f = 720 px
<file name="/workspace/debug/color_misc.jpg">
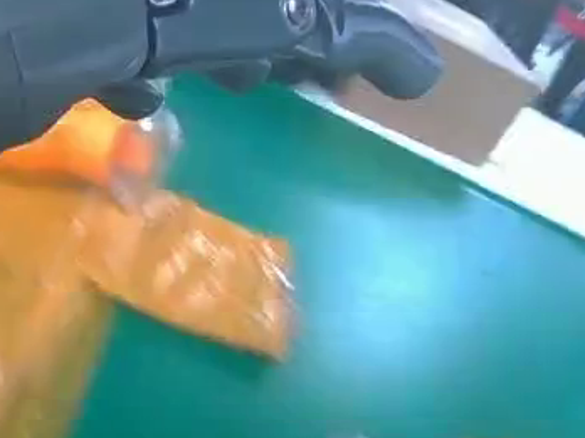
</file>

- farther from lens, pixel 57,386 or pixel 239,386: pixel 239,386
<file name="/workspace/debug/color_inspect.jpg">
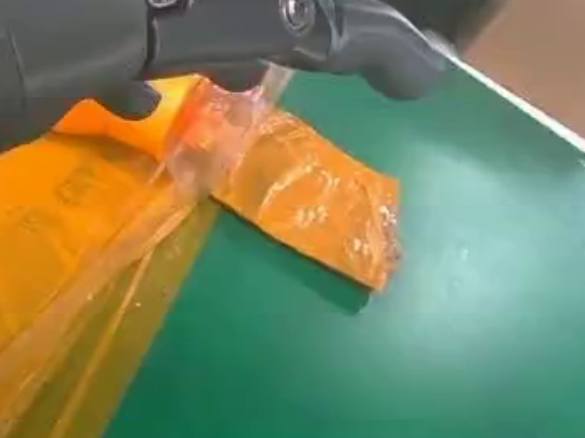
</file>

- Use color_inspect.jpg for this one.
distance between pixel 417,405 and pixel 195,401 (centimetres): 12.6
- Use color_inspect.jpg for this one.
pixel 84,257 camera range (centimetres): 30.2
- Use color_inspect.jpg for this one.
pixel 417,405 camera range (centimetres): 35.6
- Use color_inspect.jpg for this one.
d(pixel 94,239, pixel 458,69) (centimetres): 53.9
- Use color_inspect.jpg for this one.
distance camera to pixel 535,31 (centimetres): 76.1
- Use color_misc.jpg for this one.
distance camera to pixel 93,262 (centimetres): 39.7
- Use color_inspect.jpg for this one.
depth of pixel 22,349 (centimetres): 25.5
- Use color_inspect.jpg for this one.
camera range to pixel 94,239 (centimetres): 31.2
